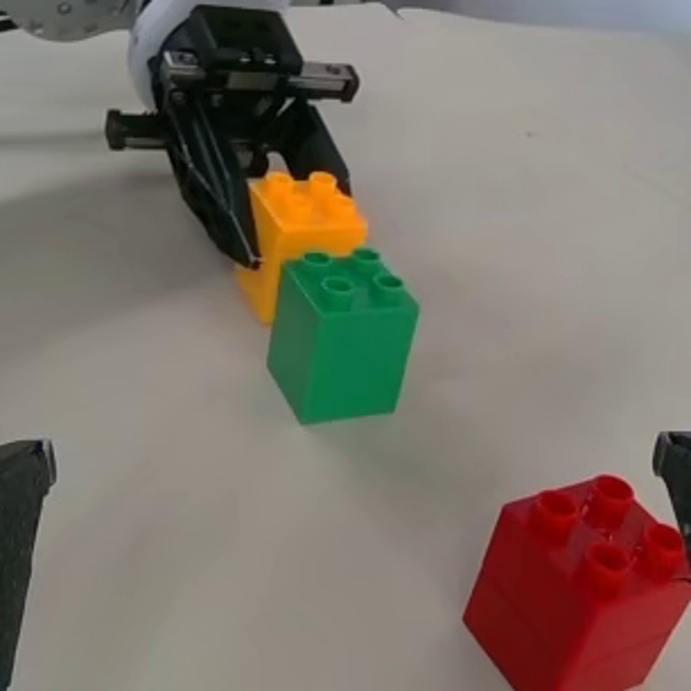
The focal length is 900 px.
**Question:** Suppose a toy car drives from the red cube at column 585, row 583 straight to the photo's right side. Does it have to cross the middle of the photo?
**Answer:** No.

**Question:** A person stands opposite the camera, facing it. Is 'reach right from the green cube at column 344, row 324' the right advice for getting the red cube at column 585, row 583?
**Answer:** No.

